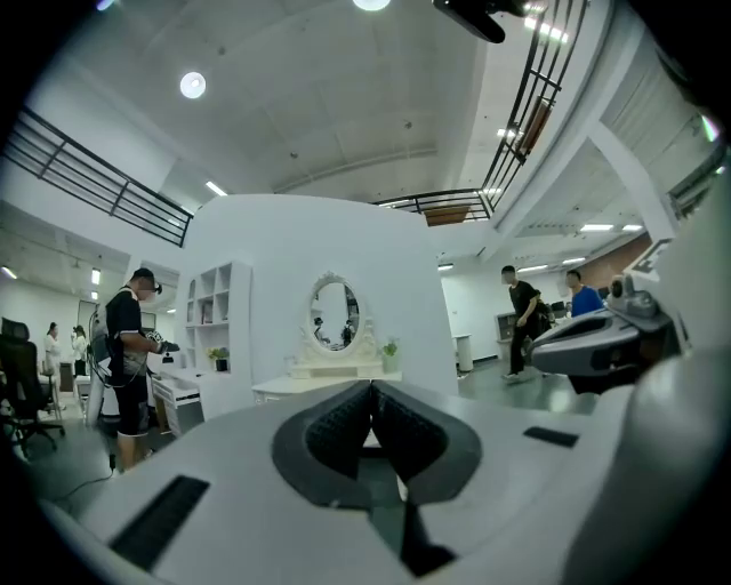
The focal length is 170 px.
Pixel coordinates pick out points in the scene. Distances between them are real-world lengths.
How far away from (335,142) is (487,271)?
5104 millimetres

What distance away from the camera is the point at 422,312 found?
1233mm

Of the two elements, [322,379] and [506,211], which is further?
[506,211]

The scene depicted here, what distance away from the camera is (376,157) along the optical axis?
13.950 feet

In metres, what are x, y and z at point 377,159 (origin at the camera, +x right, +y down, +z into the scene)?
(0.359, -3.943, 4.277)

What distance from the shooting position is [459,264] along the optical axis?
12.358 ft

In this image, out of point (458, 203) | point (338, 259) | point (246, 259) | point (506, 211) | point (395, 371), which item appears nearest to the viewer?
point (395, 371)

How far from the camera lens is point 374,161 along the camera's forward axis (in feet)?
14.27

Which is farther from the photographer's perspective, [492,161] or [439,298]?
[492,161]

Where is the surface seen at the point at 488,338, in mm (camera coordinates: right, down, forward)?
(2732, 1011, 3270)

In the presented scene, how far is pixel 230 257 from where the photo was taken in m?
1.85

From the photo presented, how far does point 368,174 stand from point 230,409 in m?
6.13

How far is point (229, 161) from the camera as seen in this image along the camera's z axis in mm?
3151

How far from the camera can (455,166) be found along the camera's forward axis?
3.82 meters

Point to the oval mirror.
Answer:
[334, 319]

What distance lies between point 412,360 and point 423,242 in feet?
3.07

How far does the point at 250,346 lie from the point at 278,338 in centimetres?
37.4

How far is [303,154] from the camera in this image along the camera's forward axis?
3889 mm
